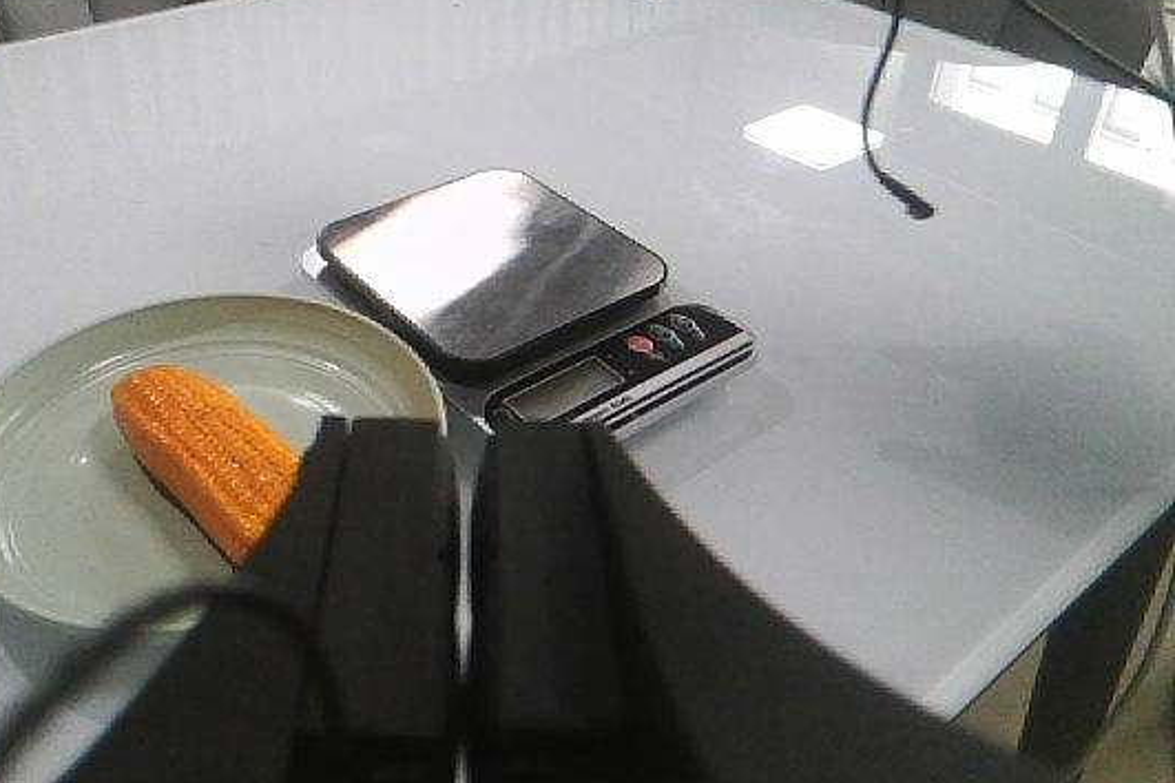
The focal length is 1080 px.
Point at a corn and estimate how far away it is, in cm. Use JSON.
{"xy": [213, 454], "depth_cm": 41.0}
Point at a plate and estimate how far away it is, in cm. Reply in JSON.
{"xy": [52, 509], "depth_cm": 43.0}
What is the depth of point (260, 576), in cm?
8.4
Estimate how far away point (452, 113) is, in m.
0.776
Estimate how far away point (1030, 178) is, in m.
0.705
